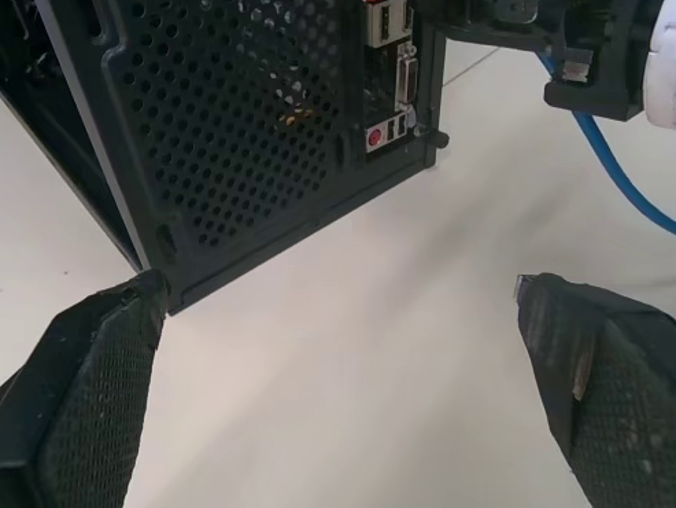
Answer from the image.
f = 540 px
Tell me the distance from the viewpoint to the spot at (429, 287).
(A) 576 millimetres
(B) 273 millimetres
(B)
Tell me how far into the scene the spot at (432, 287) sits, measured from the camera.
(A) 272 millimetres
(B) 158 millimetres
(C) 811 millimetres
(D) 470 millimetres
(A)
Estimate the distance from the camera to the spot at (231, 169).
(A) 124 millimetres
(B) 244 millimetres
(B)
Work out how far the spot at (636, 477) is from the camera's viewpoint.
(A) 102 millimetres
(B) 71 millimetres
(B)
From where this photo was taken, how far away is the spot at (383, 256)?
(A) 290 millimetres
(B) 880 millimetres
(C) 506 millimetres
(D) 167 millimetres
(A)
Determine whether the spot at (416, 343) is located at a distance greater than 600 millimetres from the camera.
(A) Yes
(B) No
(B)
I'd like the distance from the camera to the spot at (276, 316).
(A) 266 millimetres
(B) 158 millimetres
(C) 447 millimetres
(A)
